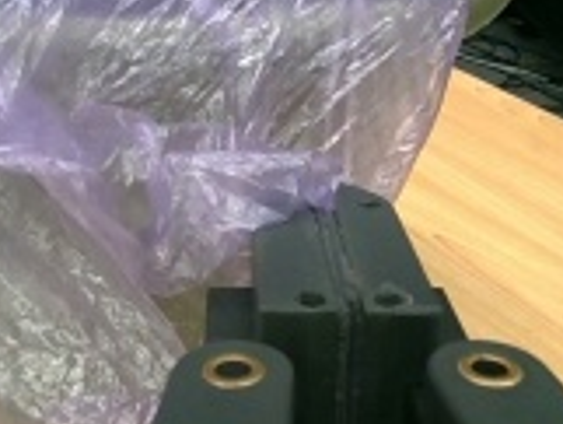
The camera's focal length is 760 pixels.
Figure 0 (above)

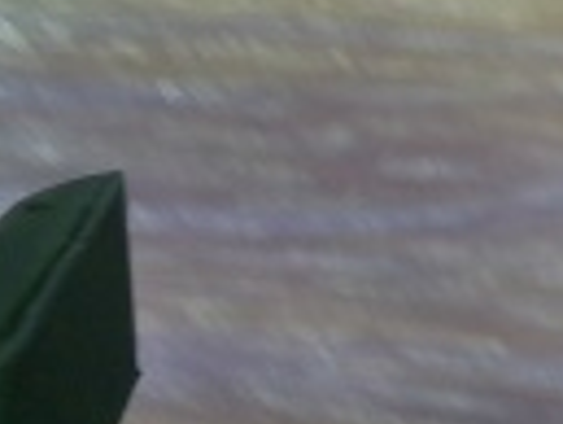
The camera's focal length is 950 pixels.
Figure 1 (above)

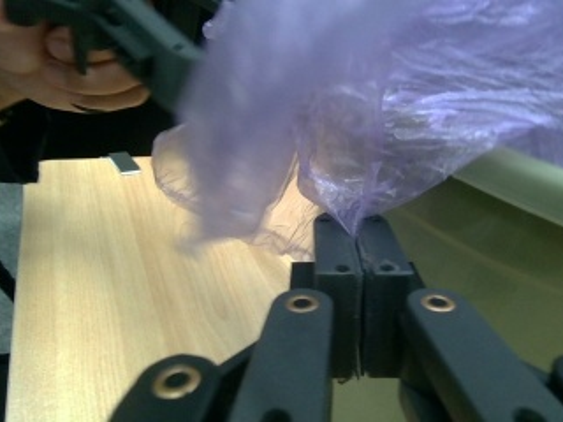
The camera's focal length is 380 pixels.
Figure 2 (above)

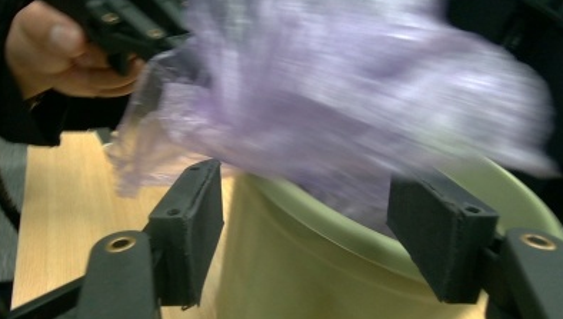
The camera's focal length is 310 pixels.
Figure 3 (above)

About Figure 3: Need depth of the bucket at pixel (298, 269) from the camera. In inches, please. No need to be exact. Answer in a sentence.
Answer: The bucket at pixel (298, 269) has a depth from the camera of 6 in.
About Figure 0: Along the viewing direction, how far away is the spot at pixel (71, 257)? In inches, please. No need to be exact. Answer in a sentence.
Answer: The distance between the lens and the spot at pixel (71, 257) is 4 in.
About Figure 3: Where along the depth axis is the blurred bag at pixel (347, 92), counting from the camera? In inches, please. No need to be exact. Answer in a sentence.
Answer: From the lens, the blurred bag at pixel (347, 92) is about 4 in away.
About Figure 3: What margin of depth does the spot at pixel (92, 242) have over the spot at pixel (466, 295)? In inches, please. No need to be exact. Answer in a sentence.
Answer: Along the depth axis, the spot at pixel (92, 242) lies beyond the spot at pixel (466, 295) by 9 in.
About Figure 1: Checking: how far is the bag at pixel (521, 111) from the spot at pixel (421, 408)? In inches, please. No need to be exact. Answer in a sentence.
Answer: In the real scene, the bag at pixel (521, 111) and the spot at pixel (421, 408) are separated by 2 in, point to point.
